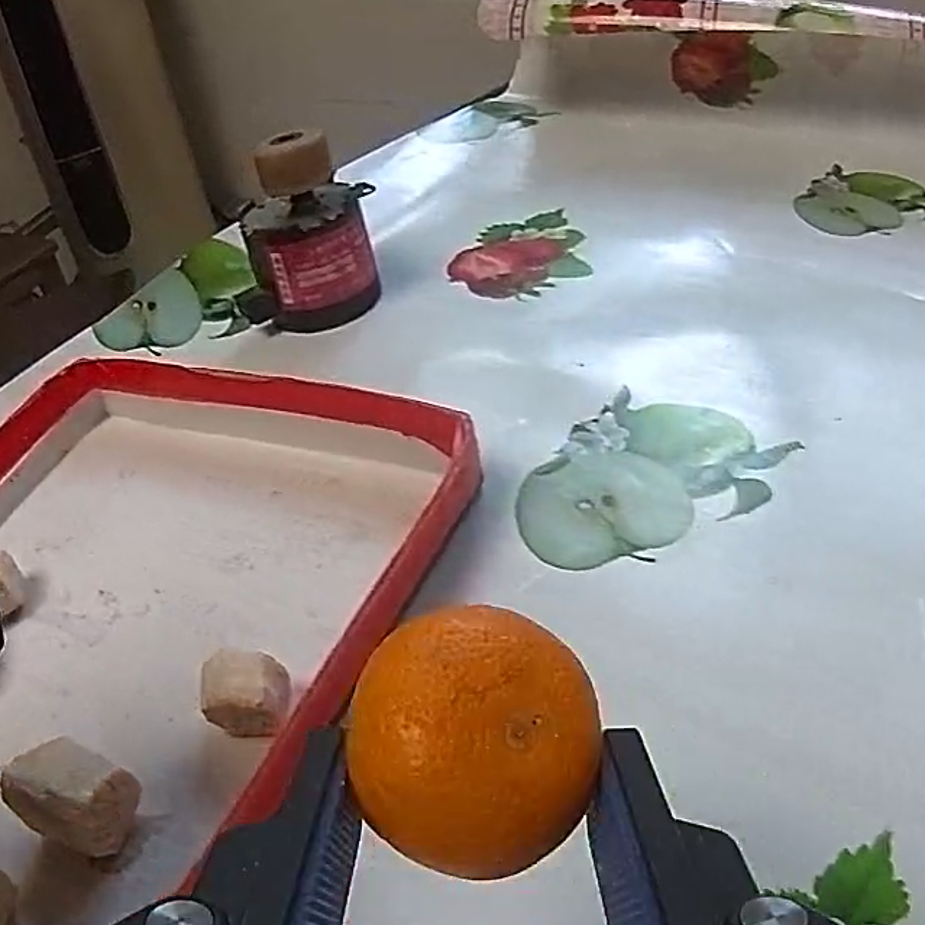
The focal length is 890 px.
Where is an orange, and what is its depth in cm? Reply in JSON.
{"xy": [472, 718], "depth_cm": 10.4}
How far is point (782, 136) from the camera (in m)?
0.492
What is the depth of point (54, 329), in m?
1.129
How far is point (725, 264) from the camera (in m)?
0.395
